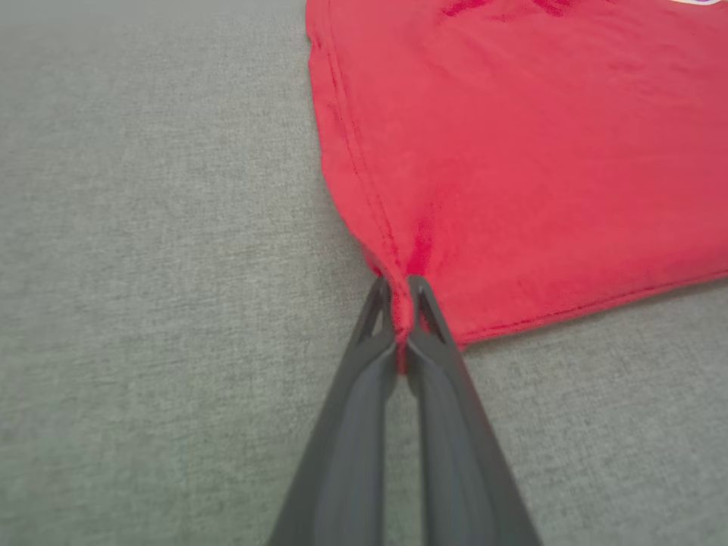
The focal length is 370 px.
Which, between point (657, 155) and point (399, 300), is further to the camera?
point (657, 155)

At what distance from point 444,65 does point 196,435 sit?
8.40 inches

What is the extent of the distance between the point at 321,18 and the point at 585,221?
0.212 m

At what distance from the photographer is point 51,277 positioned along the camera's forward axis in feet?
0.472

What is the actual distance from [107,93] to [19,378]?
0.155 m

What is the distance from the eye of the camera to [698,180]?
15.1cm

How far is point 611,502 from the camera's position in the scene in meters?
0.100

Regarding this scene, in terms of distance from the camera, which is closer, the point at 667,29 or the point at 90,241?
the point at 90,241

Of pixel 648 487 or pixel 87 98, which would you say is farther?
pixel 87 98

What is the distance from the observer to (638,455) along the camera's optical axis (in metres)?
0.105

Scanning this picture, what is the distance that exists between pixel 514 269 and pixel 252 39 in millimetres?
222

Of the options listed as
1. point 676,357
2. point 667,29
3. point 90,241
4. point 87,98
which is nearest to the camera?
point 676,357

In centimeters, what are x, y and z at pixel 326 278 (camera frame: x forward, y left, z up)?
(13.6, 1.3, -0.2)

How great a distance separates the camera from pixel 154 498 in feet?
0.355

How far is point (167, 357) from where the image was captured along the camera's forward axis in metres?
0.126

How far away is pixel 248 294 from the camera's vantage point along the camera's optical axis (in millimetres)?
135

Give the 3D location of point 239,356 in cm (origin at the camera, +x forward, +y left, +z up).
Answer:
(12.5, 4.0, -2.7)

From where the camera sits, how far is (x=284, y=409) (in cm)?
11.7

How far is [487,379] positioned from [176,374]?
0.324 feet

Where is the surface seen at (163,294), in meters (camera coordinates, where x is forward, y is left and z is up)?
(0.137, 0.069, -0.008)

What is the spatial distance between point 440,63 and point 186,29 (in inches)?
6.84

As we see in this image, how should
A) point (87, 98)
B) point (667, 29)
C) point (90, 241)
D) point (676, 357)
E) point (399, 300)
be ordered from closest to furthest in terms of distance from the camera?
point (399, 300), point (676, 357), point (90, 241), point (87, 98), point (667, 29)

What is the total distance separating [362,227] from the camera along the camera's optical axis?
0.135 metres
